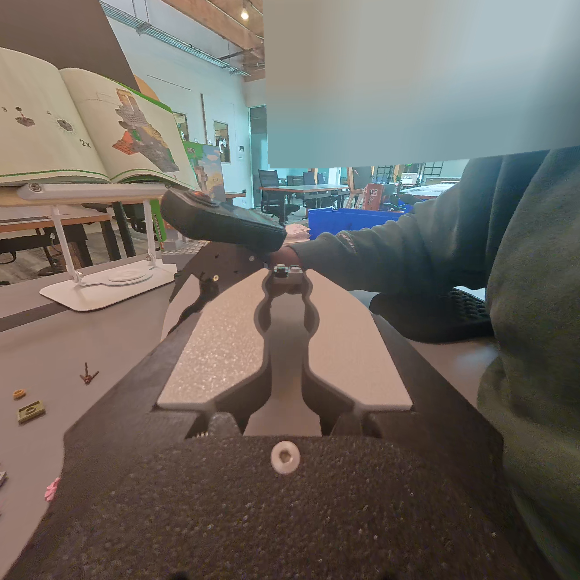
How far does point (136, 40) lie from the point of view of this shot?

12.4 feet

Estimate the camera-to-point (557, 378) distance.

0.5 feet

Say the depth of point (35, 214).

4.5 feet

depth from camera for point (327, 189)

12.7 feet

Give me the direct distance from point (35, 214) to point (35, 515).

6.1 feet

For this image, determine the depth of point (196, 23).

14.1 feet

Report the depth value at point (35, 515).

0.5 feet

